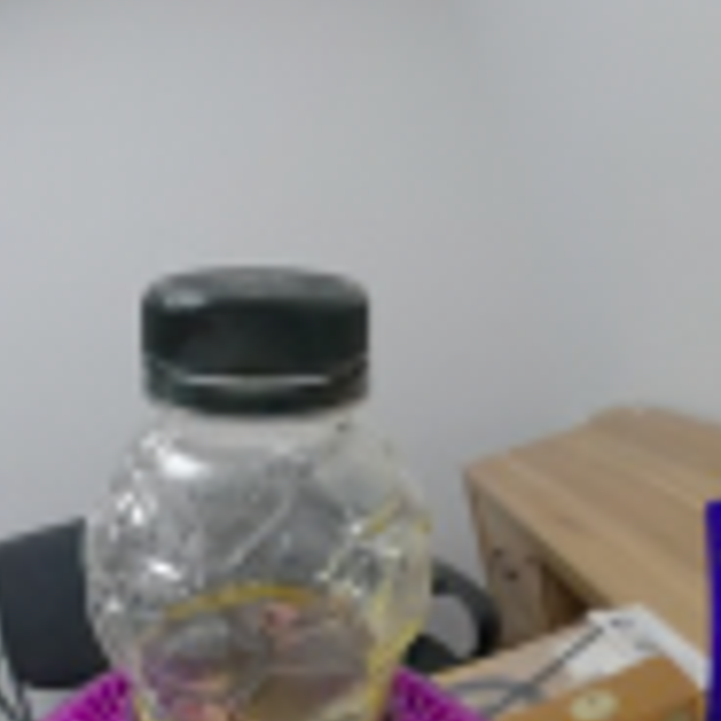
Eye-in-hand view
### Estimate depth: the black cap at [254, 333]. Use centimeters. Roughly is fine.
About 9 centimeters.

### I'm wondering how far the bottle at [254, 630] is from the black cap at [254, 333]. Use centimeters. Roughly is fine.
That's roughly 4 centimeters.

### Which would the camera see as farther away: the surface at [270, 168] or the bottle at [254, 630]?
The surface at [270, 168] is further away.

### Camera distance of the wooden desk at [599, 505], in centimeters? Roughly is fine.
Looks like 99 centimeters.

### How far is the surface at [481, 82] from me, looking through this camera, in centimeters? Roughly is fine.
The camera is 177 centimeters from the surface at [481, 82].

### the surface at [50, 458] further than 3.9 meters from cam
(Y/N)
N.

